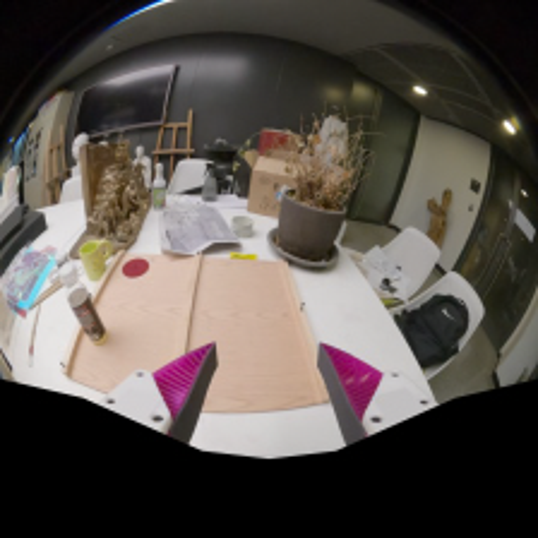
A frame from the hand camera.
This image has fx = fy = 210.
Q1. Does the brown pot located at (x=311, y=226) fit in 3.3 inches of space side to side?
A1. Nope

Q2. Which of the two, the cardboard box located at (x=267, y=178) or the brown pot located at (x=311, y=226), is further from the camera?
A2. cardboard box

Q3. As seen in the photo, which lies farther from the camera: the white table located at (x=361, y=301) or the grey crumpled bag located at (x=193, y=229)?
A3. grey crumpled bag

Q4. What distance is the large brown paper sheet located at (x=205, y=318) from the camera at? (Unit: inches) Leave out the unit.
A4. 17.9

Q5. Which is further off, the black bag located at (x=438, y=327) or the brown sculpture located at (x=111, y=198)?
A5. black bag

